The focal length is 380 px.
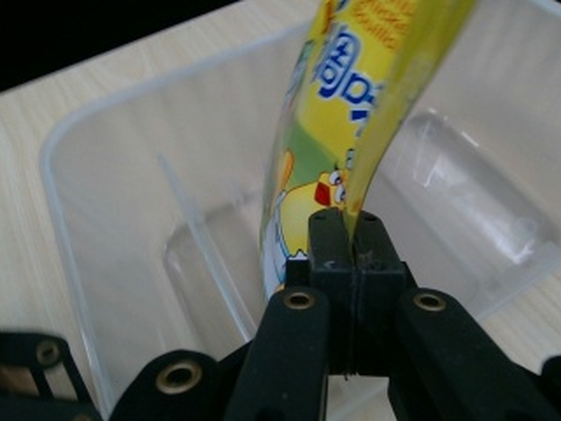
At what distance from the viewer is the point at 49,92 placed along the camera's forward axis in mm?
312

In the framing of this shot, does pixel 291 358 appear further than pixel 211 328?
No

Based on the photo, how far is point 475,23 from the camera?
21.1cm

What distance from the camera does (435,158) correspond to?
247 millimetres

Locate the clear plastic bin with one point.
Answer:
(109, 185)

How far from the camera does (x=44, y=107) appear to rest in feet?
0.993

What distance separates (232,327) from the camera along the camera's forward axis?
200 mm

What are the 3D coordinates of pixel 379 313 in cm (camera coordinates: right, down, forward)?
(2.0, 2.1, 7.5)

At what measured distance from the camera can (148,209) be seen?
0.206 metres

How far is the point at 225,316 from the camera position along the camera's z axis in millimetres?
204

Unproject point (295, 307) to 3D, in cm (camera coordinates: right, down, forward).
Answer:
(0.3, 1.8, 6.9)

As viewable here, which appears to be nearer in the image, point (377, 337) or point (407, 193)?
point (377, 337)

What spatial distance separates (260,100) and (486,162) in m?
0.153

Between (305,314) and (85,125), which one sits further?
(85,125)

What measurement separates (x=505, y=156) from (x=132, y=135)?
0.216 metres

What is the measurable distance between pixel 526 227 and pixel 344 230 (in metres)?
0.179

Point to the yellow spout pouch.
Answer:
(344, 97)

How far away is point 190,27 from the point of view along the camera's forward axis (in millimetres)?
347
